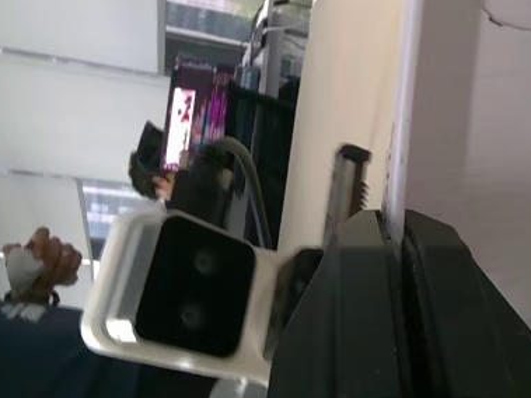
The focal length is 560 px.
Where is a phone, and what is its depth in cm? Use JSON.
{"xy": [182, 297], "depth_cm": 17.4}
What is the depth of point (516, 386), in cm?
6.1
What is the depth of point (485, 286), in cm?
7.3
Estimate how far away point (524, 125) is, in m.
0.110
